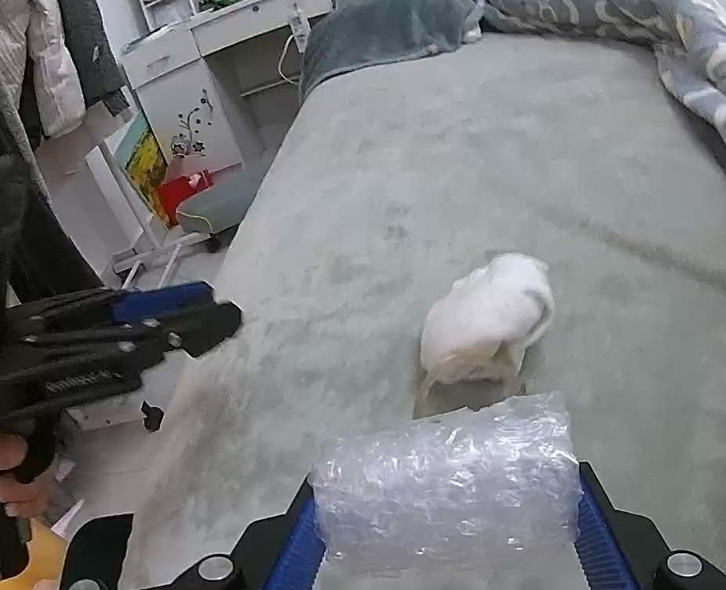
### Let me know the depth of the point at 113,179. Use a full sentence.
In this image, the depth of the point at 113,179 is roughly 132.2 centimetres.

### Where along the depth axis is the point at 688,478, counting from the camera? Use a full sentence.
The range from the camera to the point at 688,478 is 16.3 centimetres.

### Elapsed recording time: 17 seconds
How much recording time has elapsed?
17 seconds

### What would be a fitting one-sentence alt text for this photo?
A gripper holds a bundle of clear plastic wrap above a bed in a cluttered bedroom.

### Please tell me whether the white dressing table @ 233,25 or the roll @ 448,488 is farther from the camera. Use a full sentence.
Out of the white dressing table @ 233,25 and the roll @ 448,488, the one further from the camera is the white dressing table.

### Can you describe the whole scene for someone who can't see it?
The view looks along a bed with a pale grey-green cover, where a crumpled white item lies near a gripper holding clear plastic wrap. A second gripper, black and blue and held by a hand, comes in from the left. Behind it are hanging clothes, a white desk with a floral decoration, and a grey-seated chair or stool.

